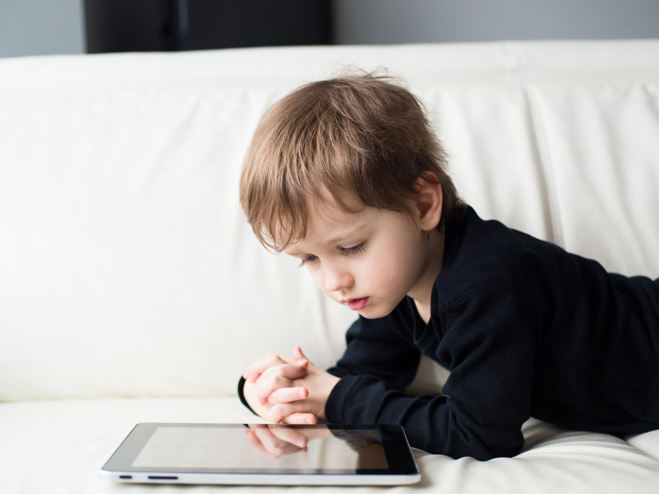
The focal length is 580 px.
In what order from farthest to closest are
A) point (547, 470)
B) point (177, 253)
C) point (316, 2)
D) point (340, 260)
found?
point (316, 2), point (177, 253), point (340, 260), point (547, 470)

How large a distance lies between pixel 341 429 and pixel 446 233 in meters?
0.29

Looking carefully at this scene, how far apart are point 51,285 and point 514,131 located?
0.76 m

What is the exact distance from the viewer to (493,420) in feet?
2.06

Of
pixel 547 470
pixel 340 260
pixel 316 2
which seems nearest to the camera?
pixel 547 470

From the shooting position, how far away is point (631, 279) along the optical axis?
0.83 metres

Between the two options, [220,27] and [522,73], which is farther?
[220,27]

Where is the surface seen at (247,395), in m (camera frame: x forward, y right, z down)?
(0.81, -0.11, 0.20)

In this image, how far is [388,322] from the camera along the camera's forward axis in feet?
2.82

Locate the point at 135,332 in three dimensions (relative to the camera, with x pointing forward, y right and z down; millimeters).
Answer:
(885, -291, 129)

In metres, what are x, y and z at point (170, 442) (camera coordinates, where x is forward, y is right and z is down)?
(0.61, -0.16, 0.20)

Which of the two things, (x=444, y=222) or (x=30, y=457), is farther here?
(x=444, y=222)

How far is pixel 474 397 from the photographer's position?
2.08ft

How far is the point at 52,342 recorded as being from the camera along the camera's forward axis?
34.9 inches

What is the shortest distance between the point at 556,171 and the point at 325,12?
127 cm

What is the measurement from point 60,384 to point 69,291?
15 centimetres

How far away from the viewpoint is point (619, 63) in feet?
3.30

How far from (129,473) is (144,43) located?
5.14 ft

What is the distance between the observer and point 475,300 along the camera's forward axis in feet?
2.11

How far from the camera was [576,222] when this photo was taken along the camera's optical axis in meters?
0.90

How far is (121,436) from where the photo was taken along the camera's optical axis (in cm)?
69

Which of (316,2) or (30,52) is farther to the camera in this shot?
(316,2)

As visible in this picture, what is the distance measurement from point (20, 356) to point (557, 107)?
93 centimetres
